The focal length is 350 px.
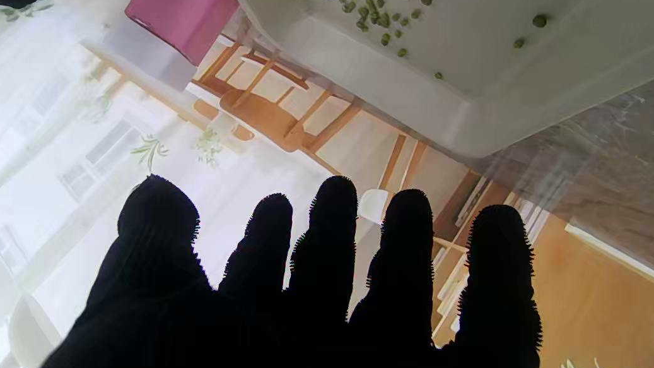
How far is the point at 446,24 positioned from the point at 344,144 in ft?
1.038

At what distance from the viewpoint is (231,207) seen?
1.655ft

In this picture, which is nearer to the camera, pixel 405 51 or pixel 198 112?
pixel 405 51

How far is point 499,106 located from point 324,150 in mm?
317

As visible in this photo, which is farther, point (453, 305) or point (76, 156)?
point (76, 156)

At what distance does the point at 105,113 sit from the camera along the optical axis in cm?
63.5

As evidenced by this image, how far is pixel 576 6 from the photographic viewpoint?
0.152m

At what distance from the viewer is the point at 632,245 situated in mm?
389

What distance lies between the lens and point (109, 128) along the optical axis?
613mm

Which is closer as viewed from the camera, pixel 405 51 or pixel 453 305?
pixel 405 51

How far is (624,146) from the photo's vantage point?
234 millimetres

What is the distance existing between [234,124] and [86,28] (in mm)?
445

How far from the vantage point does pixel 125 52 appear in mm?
670

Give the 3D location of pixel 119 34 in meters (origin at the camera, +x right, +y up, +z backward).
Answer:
(-0.432, 0.311, -0.681)

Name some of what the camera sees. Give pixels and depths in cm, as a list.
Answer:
- tray [480, 106]: 26.7 cm

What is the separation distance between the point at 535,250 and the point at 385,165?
8.39 inches

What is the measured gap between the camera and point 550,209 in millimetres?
446

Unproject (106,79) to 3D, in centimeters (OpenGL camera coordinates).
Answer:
(-44.8, 21.1, -66.5)
